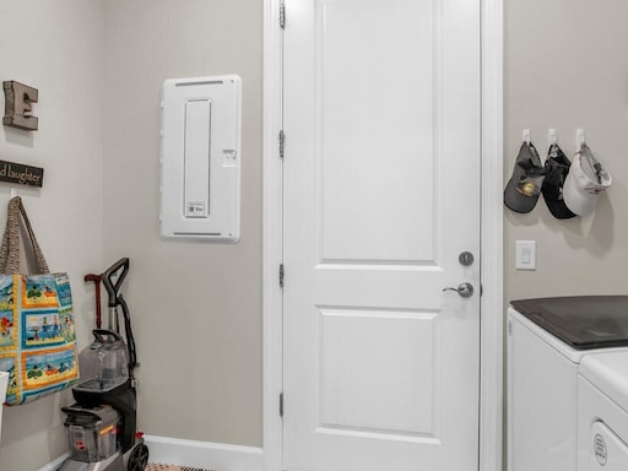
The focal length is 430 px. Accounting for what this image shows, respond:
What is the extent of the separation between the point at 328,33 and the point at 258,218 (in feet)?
3.07

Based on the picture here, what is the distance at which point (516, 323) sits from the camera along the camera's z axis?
4.89 feet

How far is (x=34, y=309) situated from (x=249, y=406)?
1032mm

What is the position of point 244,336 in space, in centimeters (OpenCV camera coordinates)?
(-34, 50, 215)

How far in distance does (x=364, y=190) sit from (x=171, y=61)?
1.21 metres

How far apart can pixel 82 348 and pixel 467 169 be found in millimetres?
2043

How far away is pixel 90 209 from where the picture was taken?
2257mm

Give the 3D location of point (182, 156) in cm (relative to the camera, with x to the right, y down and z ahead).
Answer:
(-66, -40, 221)

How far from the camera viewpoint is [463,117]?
1.89 meters

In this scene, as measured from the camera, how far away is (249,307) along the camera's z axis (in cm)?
215

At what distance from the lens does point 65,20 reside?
2.10 metres

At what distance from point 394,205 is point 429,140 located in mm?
330

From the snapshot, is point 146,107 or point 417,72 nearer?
point 417,72

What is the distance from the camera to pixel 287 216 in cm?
210

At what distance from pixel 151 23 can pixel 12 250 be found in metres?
1.30

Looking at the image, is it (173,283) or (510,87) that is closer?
(510,87)

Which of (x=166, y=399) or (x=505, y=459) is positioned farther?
(x=166, y=399)

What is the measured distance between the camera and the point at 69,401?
6.95ft

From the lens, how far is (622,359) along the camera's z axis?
0.93m

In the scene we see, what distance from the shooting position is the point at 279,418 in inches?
82.8

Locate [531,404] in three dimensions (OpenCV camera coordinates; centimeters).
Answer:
(68, 53, 133)
